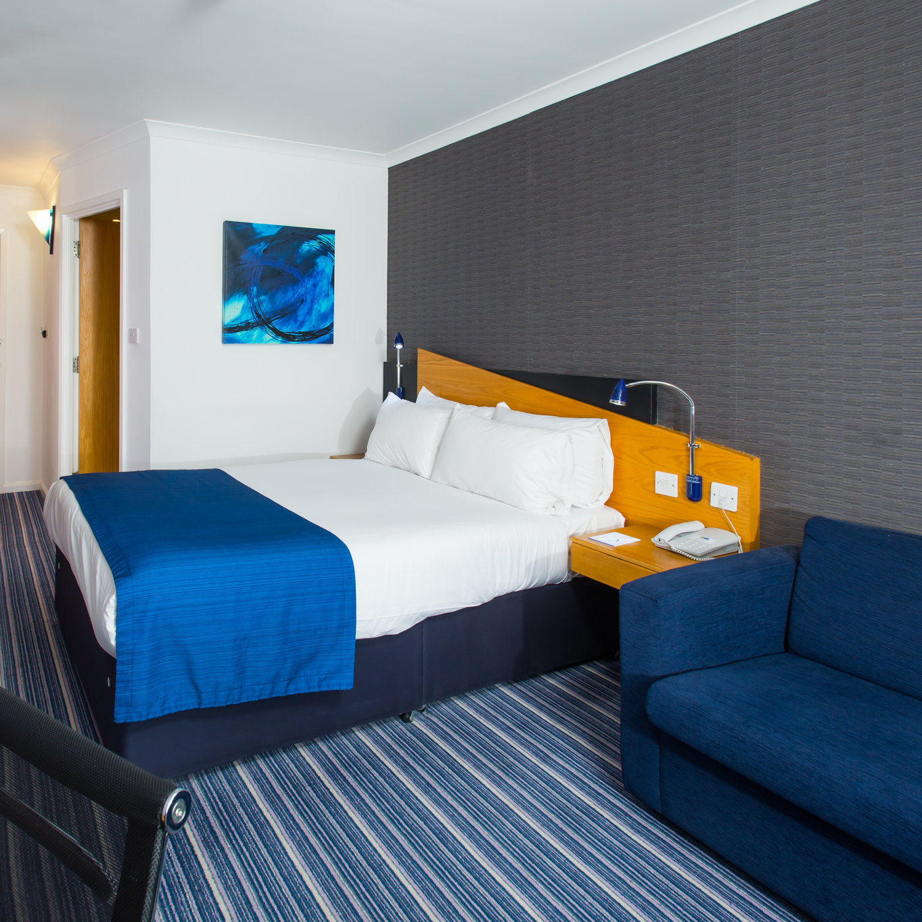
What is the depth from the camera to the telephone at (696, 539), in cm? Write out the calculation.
Opposite edges: (663, 529), (739, 552)
True size across the view ≈ 26.6 cm
Size in the image = √((739 - 663)² + (552 - 529)²) = 79 px
Focal length ≈ 650 px
Depth = focal length × true size / size in the image = 650 × 26.6 / 79 = 218.9 cm
